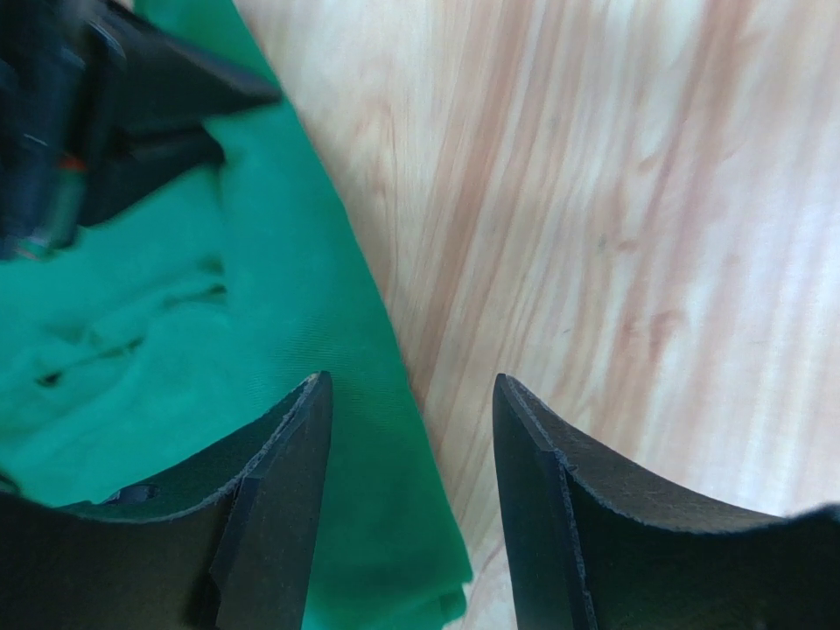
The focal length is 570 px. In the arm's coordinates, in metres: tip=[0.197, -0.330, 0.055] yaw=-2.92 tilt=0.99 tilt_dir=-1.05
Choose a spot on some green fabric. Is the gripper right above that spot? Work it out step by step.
Green fabric: pixel (207, 300)
Going straight down, the gripper lands at: (464, 384)
Error right in the image ≈ -0.100 m
Error up in the image ≈ 0.029 m
Image right, in the arm's axes = (cos(yaw), sin(yaw)) = (cos(-2.92), sin(-2.92)) = (-0.976, -0.220)
Image up, in the arm's axes = (-sin(yaw), cos(yaw)) = (0.220, -0.976)
Move = error right · image right + error up · image up = -0.100 · (-0.976, -0.220) + 0.029 · (0.220, -0.976) = (0.104, -0.006) m
New position = tip + move = (0.197, -0.330) + (0.104, -0.006) = (0.301, -0.336) m
Length of the move = √(0.104² + (-0.006)²) = 0.104 m
Lined up (within 0.02 m)? 0.104 ≥ 0.02, so no
